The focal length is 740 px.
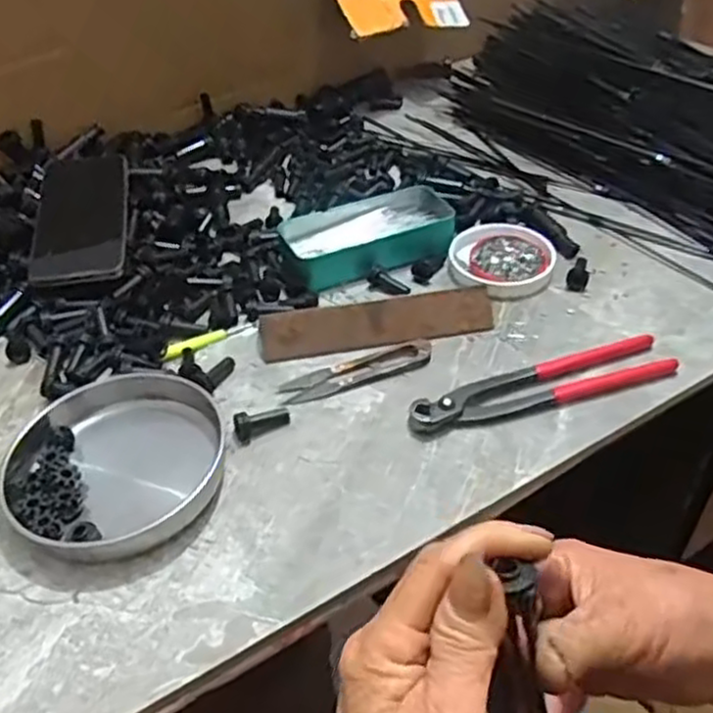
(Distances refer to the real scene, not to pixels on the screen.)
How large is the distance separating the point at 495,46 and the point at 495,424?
59.2 cm

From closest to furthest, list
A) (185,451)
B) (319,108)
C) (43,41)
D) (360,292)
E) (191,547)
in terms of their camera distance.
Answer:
(191,547) < (185,451) < (360,292) < (43,41) < (319,108)

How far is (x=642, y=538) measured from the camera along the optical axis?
97.6 centimetres

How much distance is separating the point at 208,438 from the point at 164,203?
1.029 ft

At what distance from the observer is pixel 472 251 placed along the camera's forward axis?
25.79 inches

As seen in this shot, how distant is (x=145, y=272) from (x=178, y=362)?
0.099m

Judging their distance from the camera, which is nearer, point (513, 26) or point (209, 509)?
point (209, 509)

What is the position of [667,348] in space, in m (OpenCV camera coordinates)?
(0.241, -0.006, 0.572)

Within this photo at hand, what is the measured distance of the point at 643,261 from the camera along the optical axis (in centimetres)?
65.7

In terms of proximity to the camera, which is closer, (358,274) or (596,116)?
(358,274)

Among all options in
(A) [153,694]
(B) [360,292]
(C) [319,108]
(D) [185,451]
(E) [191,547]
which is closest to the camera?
(A) [153,694]

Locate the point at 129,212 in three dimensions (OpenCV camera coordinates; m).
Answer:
(-0.212, -0.135, 0.689)

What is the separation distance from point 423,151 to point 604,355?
0.353 m

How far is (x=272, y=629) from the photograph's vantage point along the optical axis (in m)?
0.407

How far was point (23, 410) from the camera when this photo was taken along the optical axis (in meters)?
0.546

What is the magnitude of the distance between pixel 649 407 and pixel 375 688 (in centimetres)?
35.2

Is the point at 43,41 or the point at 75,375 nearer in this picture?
the point at 75,375

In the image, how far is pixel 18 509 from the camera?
46.3 centimetres

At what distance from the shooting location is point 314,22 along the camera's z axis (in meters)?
0.898

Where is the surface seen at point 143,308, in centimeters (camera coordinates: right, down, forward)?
(-17.5, -3.9, 60.6)

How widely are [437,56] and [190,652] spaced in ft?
2.648

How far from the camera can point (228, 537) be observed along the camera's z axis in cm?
45.3

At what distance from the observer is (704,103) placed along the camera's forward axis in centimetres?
74.8
